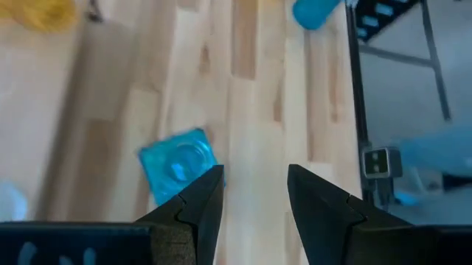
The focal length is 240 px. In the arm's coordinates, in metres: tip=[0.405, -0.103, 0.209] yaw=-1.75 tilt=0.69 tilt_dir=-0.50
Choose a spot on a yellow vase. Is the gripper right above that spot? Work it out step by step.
Yellow vase: pixel (48, 15)
Spot straight below the gripper: (204, 197)
Offset right in the picture ≈ -0.180 m
Offset up in the picture ≈ 0.179 m
Picture right, in the arm's axes = (cos(yaw), sin(yaw)) = (cos(-1.75), sin(-1.75)) = (-0.178, -0.984)
Picture up, in the arm's axes = (-sin(yaw), cos(yaw)) = (0.984, -0.178)
Move = offset right · picture right + offset up · picture up = -0.180 · (-0.178, -0.984) + 0.179 · (0.984, -0.178) = (0.208, 0.145) m
Target = tip + move = (0.405, -0.103) + (0.208, 0.145) = (0.613, 0.042) m
Distance to move = √(0.208² + 0.145²) = 0.254 m
Lined up (within 0.02 m)? 0.254 ≥ 0.02, so no
